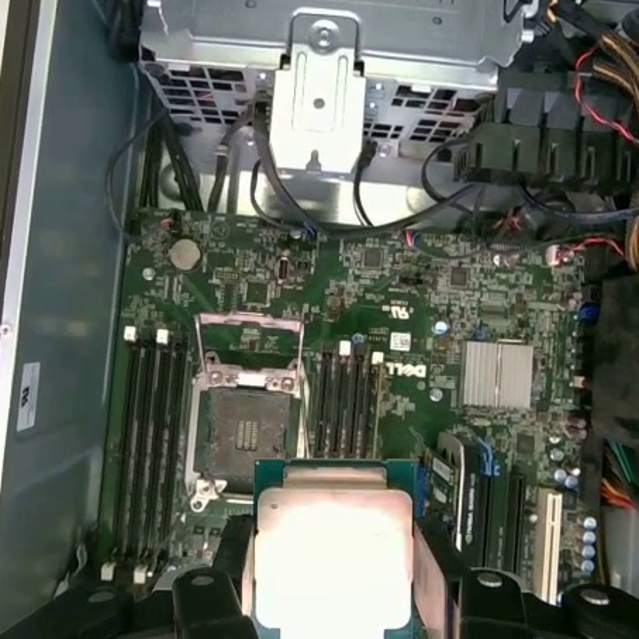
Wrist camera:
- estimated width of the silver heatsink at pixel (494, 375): 4.3 cm
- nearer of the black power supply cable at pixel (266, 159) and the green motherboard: The black power supply cable
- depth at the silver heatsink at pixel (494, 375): 35.8 cm
